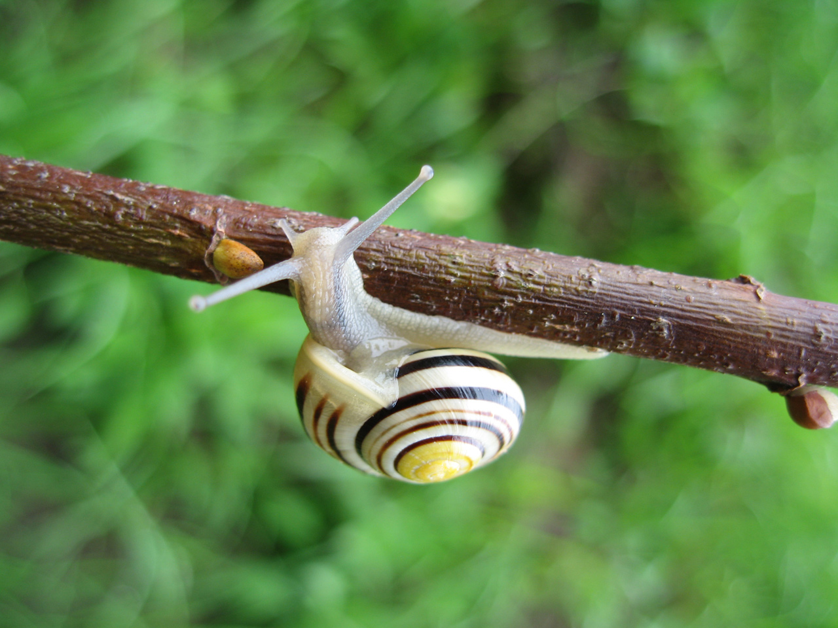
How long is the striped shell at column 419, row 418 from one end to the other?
21 millimetres.
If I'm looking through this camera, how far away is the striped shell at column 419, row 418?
61 millimetres.
